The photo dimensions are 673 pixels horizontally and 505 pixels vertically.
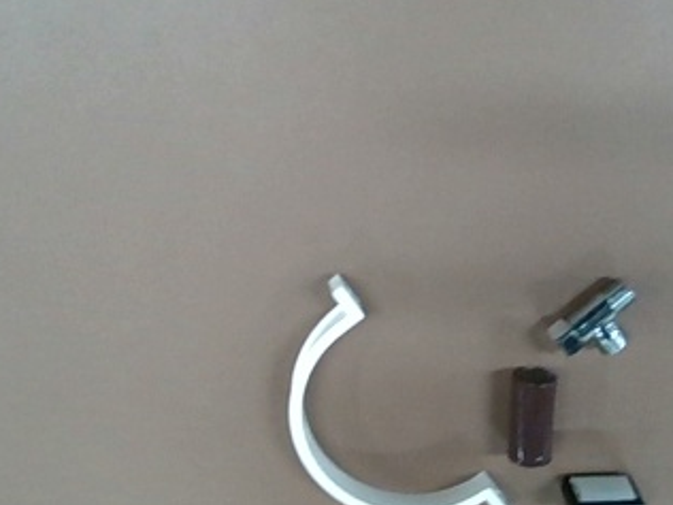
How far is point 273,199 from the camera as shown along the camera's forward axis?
51.2 cm

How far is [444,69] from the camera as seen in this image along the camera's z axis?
493 millimetres

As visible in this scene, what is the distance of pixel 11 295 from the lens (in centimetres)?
52.7

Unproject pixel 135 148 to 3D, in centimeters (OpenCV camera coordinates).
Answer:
(-11.8, -6.1, 50.4)

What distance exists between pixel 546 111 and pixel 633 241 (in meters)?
0.104

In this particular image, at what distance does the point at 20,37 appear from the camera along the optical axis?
48.8cm

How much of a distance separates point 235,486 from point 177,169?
21.7 centimetres

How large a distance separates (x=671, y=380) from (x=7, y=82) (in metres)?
0.460

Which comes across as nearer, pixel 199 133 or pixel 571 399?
pixel 199 133

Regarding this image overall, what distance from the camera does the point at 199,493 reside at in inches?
22.17

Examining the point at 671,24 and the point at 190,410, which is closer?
the point at 671,24

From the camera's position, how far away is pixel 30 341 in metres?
0.535

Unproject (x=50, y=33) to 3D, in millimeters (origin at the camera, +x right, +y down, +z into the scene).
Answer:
(-161, -124, 487)

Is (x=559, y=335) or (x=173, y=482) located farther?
(x=173, y=482)

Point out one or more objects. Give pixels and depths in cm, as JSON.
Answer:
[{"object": "white curved clamp", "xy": [331, 471], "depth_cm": 54.6}, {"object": "metal fitting", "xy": [595, 320], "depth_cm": 51.3}, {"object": "brown block", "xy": [529, 414], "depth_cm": 52.1}, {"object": "white-capped switch", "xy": [603, 501], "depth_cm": 53.6}]

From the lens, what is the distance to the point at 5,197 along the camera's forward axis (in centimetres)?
51.1

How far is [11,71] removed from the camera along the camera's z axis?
1.616ft

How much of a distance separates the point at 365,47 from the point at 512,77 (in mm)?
90
